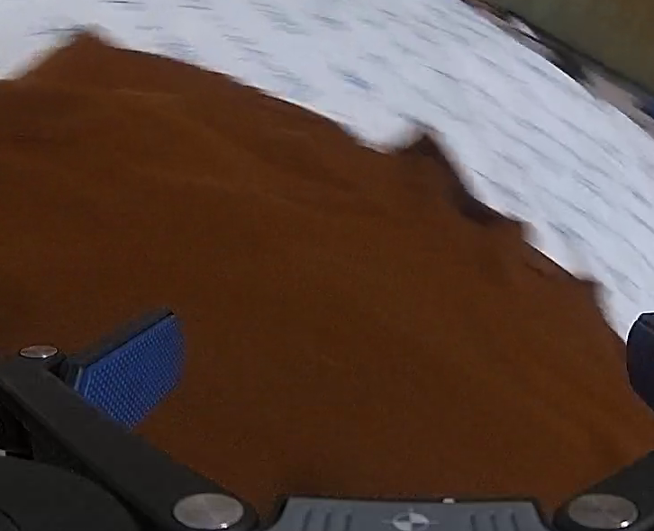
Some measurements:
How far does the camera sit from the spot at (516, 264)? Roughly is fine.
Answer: 377 mm
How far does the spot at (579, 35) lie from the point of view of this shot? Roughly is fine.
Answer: 1402 mm
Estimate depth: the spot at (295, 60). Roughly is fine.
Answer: 466 mm
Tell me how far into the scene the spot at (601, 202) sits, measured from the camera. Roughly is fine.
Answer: 553 mm
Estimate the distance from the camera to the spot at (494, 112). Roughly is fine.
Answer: 596 mm
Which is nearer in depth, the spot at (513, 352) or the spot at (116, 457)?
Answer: The spot at (116, 457)
